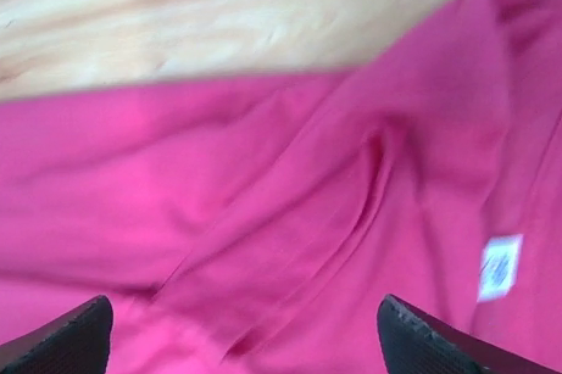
measured depth of the small white label ... 218 mm
Euclidean distance the small white label at (x=502, y=251) to the pink cloth at (x=245, y=215) ... 126 mm
the small white label span across ... 16 mm
the small white label maximum length ... 30 mm
